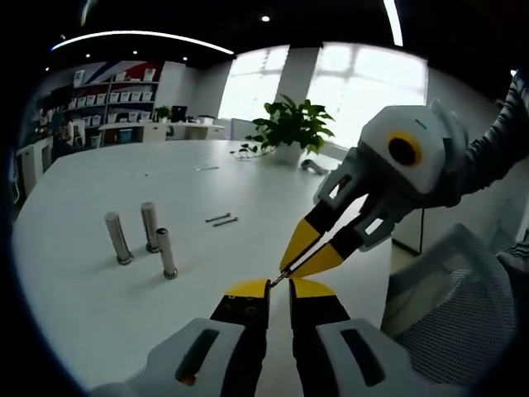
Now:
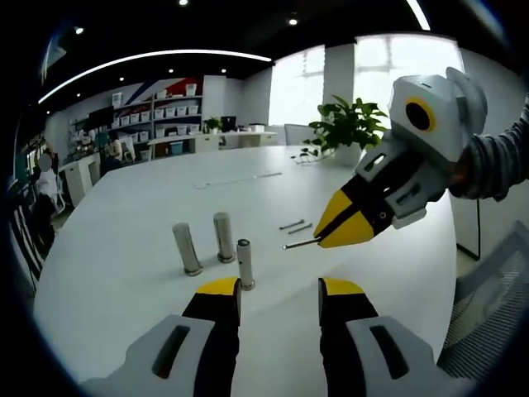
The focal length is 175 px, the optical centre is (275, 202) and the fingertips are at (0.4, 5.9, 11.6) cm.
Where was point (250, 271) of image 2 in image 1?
[171, 260]
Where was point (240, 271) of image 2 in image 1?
[162, 260]
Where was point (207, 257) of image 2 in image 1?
[138, 247]
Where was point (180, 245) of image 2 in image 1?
[112, 234]
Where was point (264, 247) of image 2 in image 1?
[189, 238]
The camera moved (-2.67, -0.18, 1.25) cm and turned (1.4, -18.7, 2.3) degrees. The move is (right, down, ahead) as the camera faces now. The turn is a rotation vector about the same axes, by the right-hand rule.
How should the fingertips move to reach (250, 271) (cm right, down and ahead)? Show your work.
Match in image 1: (171, 260)
Lens distortion: too large to triangulate
Depth by eye ≈ 17.0 cm
Right of the camera ≈ -2.6 cm
Down from the camera ≈ 7.1 cm
From the fingertips = (right, down, depth) - fingertips = (-2.6, 7.1, 17.0) - (0.4, 5.9, 11.6) = (-3.0, 1.2, 5.4) cm
Between the fingers? no
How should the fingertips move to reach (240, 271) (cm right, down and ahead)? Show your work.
Match in image 1: (162, 260)
Lens distortion: too large to triangulate
Depth by eye ≈ 16.9 cm
Right of the camera ≈ -3.6 cm
Down from the camera ≈ 7.1 cm
From the fingertips = (right, down, depth) - fingertips = (-3.6, 7.1, 16.9) - (0.4, 5.9, 11.6) = (-4.0, 1.2, 5.3) cm
Between the fingers? no
